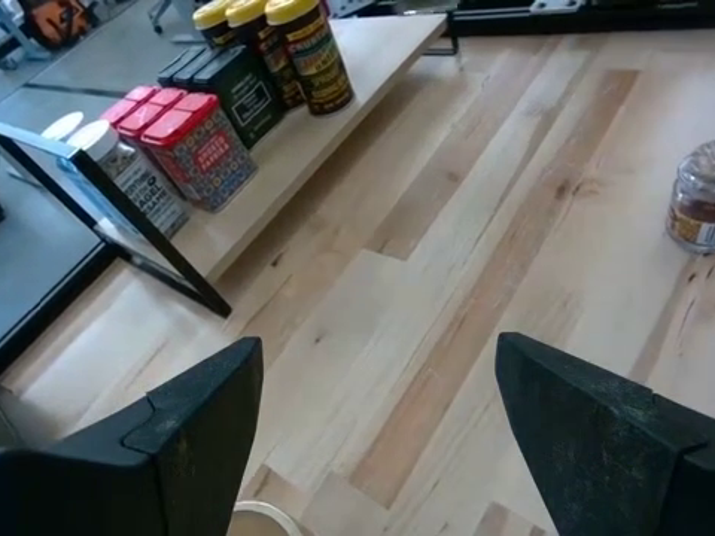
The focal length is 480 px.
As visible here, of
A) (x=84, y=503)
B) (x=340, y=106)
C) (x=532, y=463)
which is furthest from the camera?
(x=340, y=106)

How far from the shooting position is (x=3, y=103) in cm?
396.9

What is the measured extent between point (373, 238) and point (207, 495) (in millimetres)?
346

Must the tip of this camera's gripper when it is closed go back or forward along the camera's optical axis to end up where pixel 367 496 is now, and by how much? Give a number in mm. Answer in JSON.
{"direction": "forward", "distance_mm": 168}

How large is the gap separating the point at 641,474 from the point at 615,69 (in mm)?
481

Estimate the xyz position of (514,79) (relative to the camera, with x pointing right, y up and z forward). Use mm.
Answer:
(156, 188, 491)

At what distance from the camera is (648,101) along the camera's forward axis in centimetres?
41.0

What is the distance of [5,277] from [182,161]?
99.08 inches

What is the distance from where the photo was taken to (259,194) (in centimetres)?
42.9

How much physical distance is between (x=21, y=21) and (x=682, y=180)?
5.813 meters

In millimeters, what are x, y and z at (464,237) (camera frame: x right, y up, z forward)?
(82, 24, 380)

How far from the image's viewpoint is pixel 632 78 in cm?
43.6

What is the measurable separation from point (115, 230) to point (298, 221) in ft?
0.617

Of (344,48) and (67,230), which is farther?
(67,230)

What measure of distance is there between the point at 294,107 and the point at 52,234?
244.2cm

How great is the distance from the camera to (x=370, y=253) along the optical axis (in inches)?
15.81

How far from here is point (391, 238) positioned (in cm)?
40.5

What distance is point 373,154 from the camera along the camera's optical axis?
489 millimetres

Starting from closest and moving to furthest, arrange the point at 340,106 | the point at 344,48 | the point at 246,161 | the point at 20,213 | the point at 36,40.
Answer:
1. the point at 246,161
2. the point at 340,106
3. the point at 344,48
4. the point at 20,213
5. the point at 36,40

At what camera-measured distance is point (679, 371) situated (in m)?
0.270

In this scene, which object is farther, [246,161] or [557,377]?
[246,161]

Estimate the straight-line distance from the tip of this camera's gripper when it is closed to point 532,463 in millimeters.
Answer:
38

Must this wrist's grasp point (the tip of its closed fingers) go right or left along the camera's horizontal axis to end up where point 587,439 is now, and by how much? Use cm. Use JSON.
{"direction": "right", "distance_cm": 3.1}

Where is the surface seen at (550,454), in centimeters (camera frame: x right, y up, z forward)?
(3.3, -3.3, 8.5)

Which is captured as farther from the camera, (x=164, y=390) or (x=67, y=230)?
(x=67, y=230)

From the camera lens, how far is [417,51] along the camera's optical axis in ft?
1.683

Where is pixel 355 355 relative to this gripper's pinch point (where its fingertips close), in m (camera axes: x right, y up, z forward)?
(-0.006, -0.042, 0.233)
